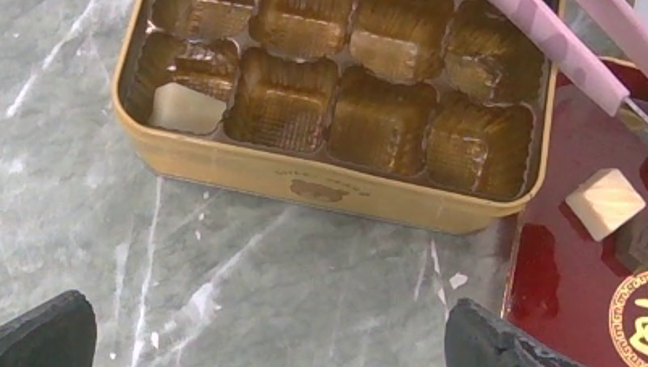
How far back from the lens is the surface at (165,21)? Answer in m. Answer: Looks like 0.308 metres.
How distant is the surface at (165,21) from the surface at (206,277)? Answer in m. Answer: Estimated: 0.116 metres.
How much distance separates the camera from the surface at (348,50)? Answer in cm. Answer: I'd say 33.7 centimetres.
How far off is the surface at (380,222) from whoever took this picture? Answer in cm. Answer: Close to 33.8 centimetres.
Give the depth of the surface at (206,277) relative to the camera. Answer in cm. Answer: 32.2 centimetres from the camera.
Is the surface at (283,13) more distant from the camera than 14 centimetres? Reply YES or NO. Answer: YES
